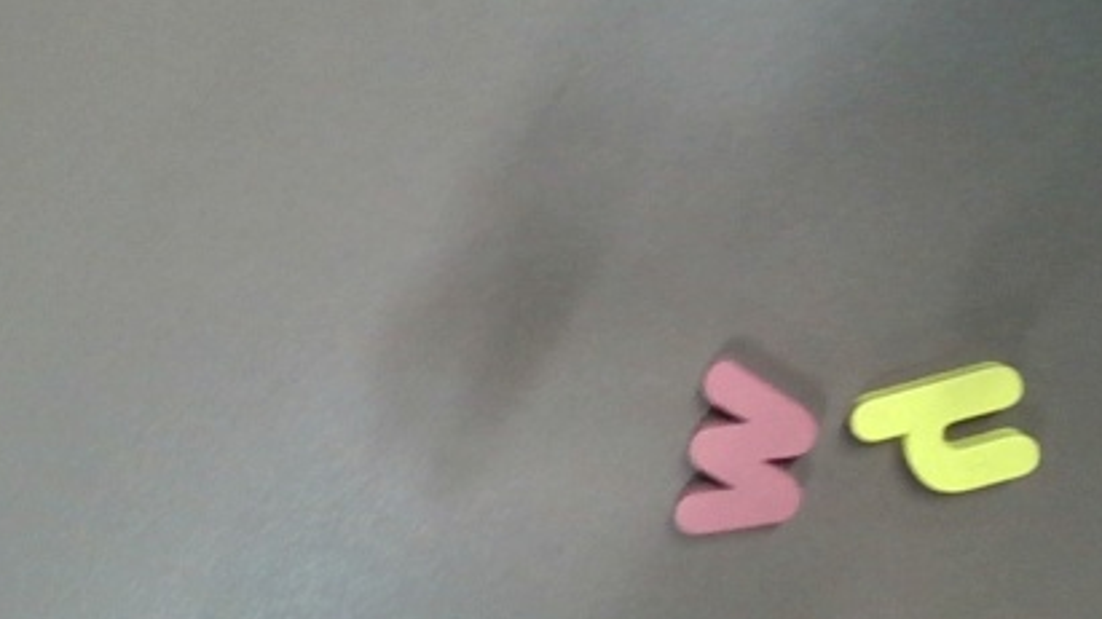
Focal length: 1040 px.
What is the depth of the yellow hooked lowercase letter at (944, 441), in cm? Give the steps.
Real span ≈ 2.5 cm
Edges: (928, 375), (958, 495)
Span in pixels = sqrt((958 - 928)^2 + (495 - 375)^2) = 124 px
Distance from the camera = focal length * real span / span in pixels = 1040 * 2.5 / 124 = 21.0 cm
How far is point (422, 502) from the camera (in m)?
0.225
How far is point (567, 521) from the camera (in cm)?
22.3
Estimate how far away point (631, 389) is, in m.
0.219
